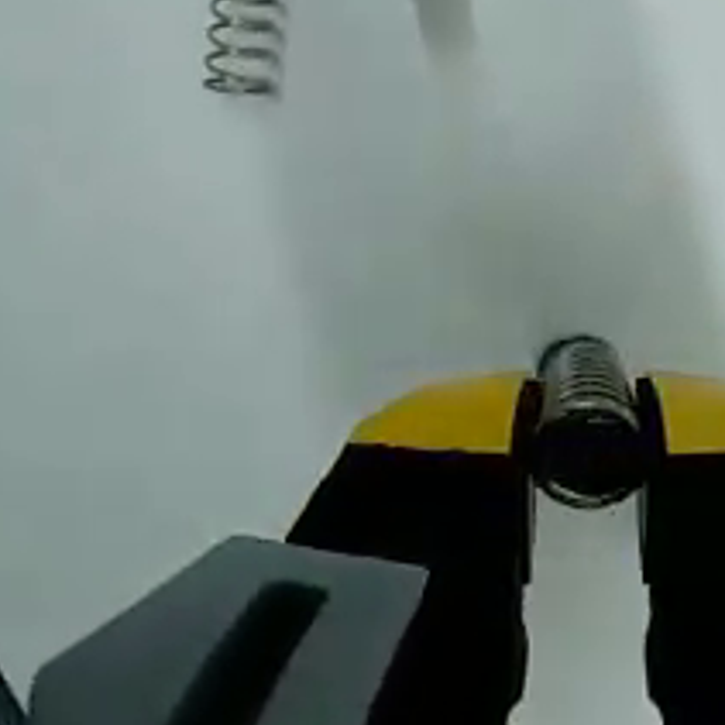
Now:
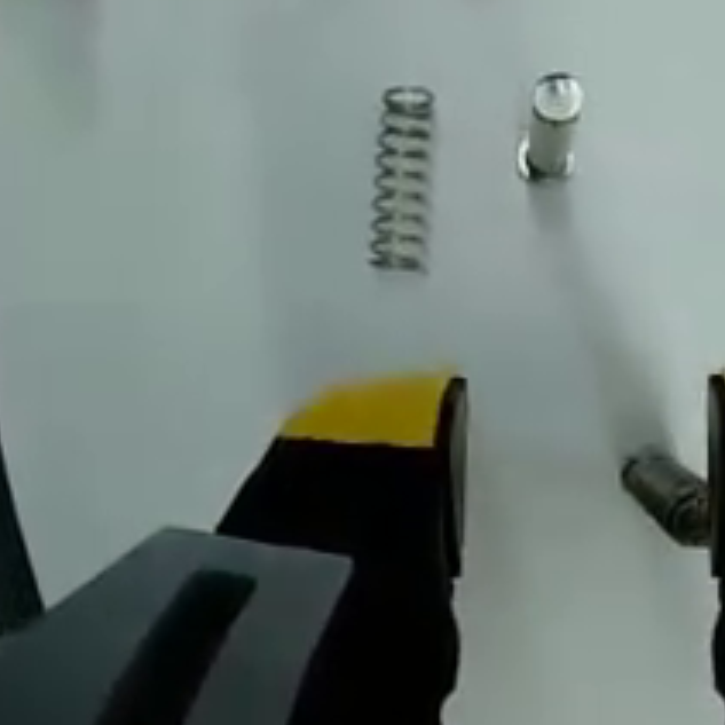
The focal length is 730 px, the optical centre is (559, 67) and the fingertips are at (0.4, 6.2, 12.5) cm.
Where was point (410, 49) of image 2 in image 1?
out of view
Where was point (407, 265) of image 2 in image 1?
[254, 87]
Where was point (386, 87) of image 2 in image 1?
out of view
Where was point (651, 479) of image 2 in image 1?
[564, 375]
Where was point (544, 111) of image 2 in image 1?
out of view
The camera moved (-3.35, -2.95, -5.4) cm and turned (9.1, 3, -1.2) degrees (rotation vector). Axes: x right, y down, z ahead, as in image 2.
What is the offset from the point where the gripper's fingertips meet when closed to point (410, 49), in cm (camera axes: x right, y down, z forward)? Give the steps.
Same point in image 1: out of view, so can't triangulate
Estimated depth ~ 22.7 cm
Right of the camera = (x - centre x) * depth / focal length = (410 - 559) * 22.7 / 730 = -4.6 cm
Down from the camera = (y - centre y) * depth / focal length = (49 - 67) * 22.7 / 730 = -0.6 cm
From the fingertips = (right, down, depth) - fingertips = (-4.6, -0.6, 22.7) - (0.4, 6.2, 12.5) = (-5.0, -6.8, 10.2) cm
Between the fingers? no
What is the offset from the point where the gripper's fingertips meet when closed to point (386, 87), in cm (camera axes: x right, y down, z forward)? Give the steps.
Same point in image 1: out of view, so can't triangulate
Estimated depth ~ 22.1 cm
Right of the camera = (x - centre x) * depth / focal length = (386 - 559) * 22.1 / 730 = -5.2 cm
Down from the camera = (y - centre y) * depth / focal length = (87 - 67) * 22.1 / 730 = 0.6 cm
From the fingertips = (right, down, depth) - fingertips = (-5.2, 0.6, 22.1) - (0.4, 6.2, 12.5) = (-5.6, -5.6, 9.6) cm
Between the fingers? no
